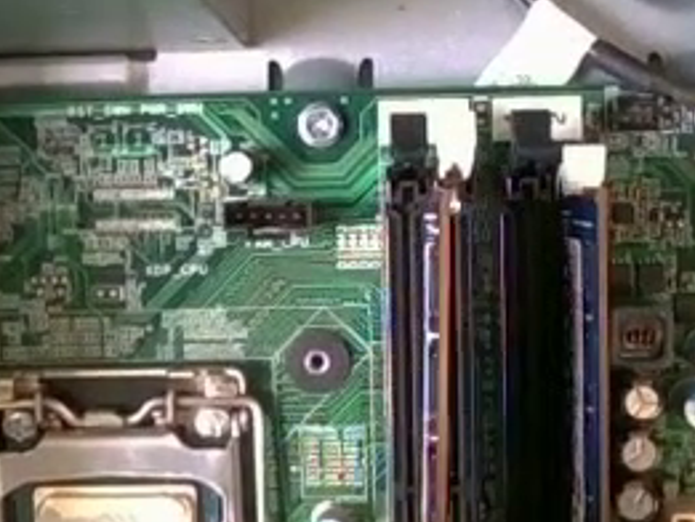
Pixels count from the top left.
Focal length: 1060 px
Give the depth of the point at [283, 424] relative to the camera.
about 19.6 centimeters
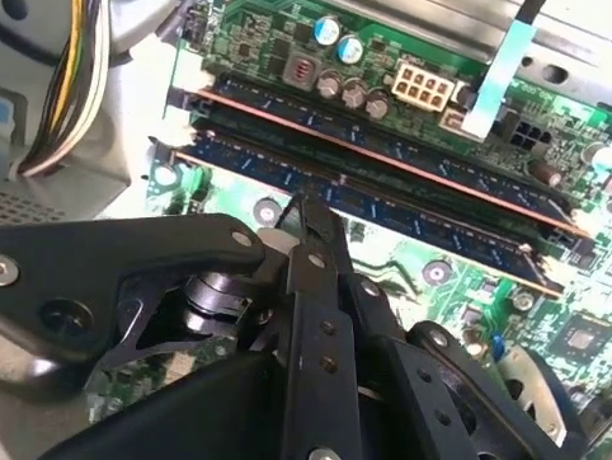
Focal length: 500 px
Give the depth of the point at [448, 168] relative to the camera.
about 17.3 centimeters
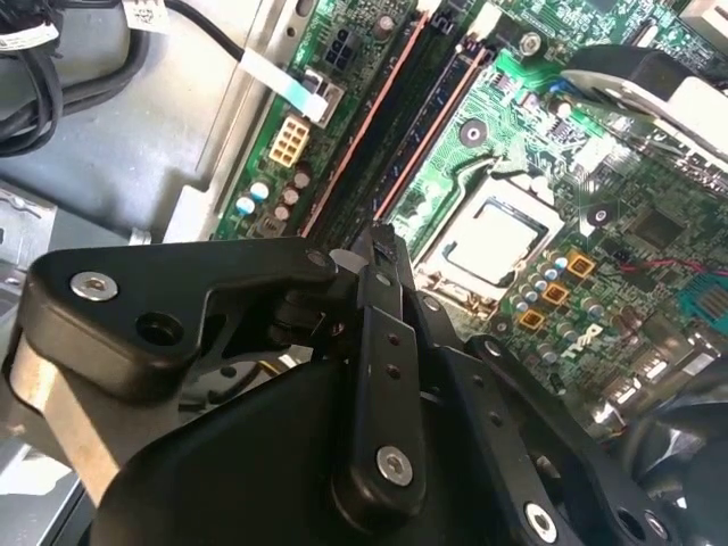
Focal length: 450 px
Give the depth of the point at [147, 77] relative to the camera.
about 19.8 centimeters
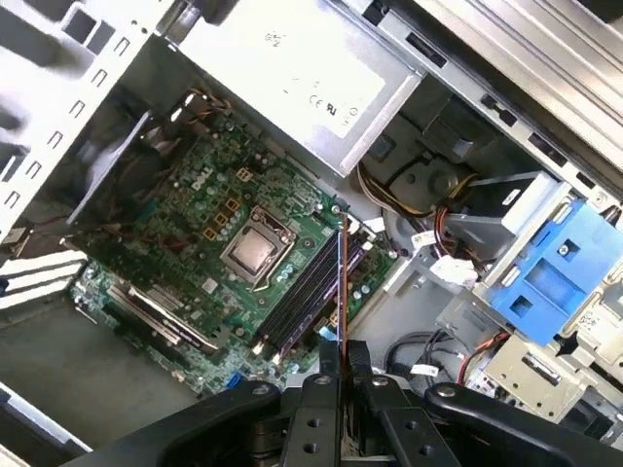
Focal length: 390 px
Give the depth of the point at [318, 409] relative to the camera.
about 9.7 centimeters
